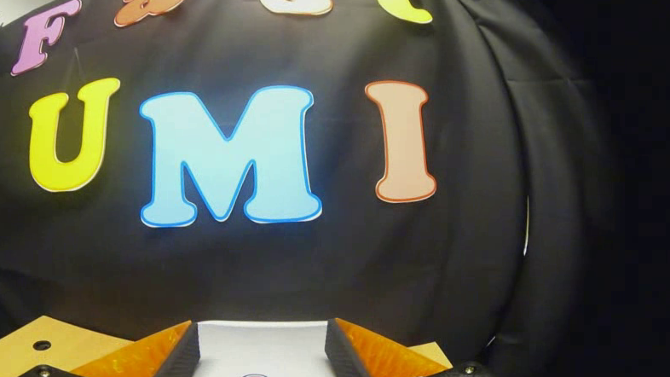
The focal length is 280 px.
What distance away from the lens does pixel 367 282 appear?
57.9 centimetres

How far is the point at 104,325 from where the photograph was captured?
0.403 meters

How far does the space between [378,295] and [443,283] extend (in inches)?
7.73

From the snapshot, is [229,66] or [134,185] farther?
[229,66]

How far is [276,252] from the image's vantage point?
0.517m

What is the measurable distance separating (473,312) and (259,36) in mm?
944

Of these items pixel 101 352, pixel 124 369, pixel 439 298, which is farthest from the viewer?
pixel 439 298

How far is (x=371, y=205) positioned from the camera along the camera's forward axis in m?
0.572

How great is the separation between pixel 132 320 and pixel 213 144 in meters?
0.498

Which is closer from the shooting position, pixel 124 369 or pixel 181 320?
pixel 124 369

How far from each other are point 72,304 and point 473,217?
1.053 meters

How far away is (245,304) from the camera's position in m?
0.500

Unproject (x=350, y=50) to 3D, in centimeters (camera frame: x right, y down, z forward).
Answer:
(5.8, -35.7, 55.9)

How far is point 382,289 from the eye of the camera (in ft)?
1.938

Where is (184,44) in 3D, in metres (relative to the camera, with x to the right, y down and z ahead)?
(-0.303, -0.379, 0.463)

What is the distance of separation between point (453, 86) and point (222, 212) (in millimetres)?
659

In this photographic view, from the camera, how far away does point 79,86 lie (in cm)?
38.8

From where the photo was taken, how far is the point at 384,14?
0.588 m

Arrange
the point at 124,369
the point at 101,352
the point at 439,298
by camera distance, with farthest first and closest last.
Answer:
the point at 439,298, the point at 101,352, the point at 124,369

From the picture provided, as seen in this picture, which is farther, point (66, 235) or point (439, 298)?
point (439, 298)

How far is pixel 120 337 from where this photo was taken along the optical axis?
1.361 ft

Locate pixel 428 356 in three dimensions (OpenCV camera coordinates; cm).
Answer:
(27.1, 45.4, 53.8)

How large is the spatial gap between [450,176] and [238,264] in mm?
534
